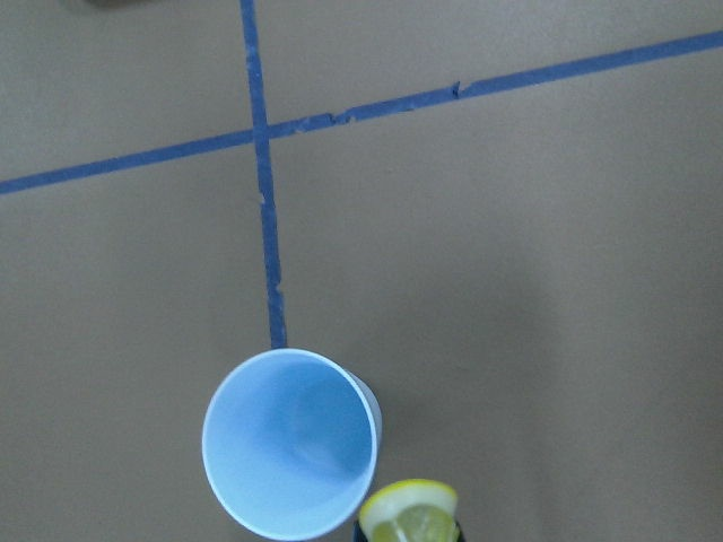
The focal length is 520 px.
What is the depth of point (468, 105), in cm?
32.0
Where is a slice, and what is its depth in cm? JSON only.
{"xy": [409, 509], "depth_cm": 14.3}
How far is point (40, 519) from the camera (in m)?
0.33
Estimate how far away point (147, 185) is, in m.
0.35
